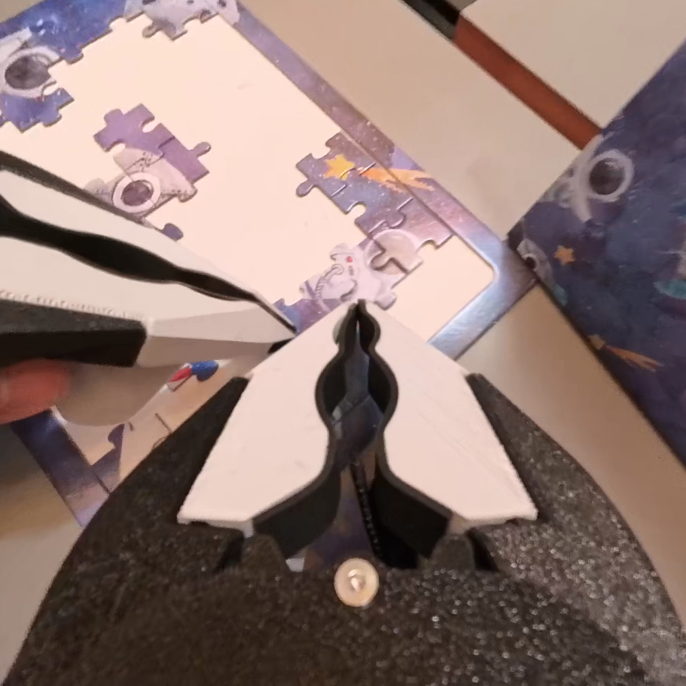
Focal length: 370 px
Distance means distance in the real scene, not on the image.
Checking: how far is the spot at (13, 563) from the spot at (122, 180)?
~0.171 meters
The spot at (181, 503) from the spot at (492, 483), distance?
~0.056 meters
What's the camera's distance to the spot at (181, 503)?
~0.067 meters
The spot at (122, 180) or the spot at (492, 483), which one's closer?
The spot at (492, 483)
depth of the spot at (13, 563)
~0.149 meters
